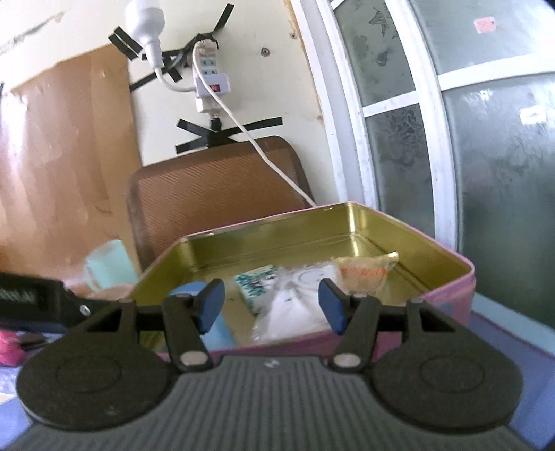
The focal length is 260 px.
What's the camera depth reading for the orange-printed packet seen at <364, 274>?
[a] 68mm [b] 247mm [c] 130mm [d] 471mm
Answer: [b]
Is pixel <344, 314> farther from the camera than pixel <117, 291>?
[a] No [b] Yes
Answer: [a]
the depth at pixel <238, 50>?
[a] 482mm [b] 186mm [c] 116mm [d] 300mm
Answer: [a]
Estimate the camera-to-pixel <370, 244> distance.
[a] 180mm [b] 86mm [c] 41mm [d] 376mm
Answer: [d]
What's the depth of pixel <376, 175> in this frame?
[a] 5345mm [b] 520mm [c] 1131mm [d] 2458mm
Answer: [b]
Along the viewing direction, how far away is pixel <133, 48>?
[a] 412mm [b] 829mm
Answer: [a]
